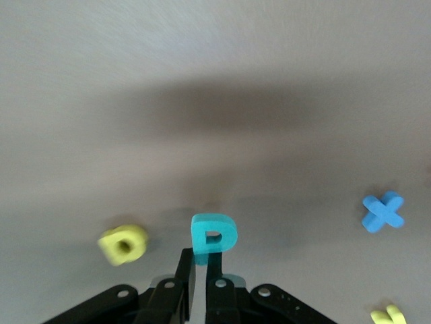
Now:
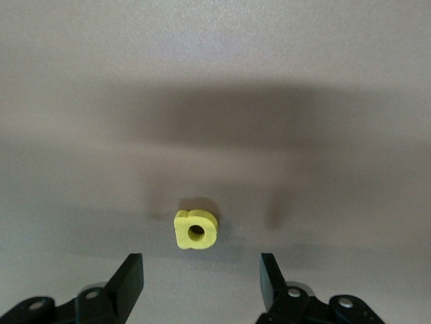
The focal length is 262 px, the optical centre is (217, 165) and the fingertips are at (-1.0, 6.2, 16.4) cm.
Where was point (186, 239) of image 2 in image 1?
[116, 256]
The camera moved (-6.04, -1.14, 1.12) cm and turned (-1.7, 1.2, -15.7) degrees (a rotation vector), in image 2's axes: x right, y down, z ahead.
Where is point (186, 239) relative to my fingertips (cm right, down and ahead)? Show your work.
Match in image 1: (116, 256)
Lens distortion: small
Without the rotation = (116, 256) rotated by (1.7, -1.2, 15.7) degrees = (91, 217)
Shift in x = 91 - 186 = -95 px
Pixels from centre = 91 - 217 = -126 px
Depth = (focal length * move right - pixels from centre * move ahead) / shift = (262 * (-6.04) - (-126) * 1.12) / (-95) = (-1582.48 - (-141.12)) / (-95) = -1441.36 / (-95) = 15.2 cm
Right of the camera = (x - centre x) * depth / focal length = (186 - 217) * 15.2 / 262 = -1.8 cm
Down from the camera = (y - centre y) * depth / focal length = (239 - 165) * 15.2 / 262 = 4.3 cm
From the fingertips = (right, down, depth) - fingertips = (-1.8, 4.3, 15.2) - (-1.0, 6.2, 16.4) = (-0.8, -1.9, -1.2) cm
Would closing now pinch that exact spot? no
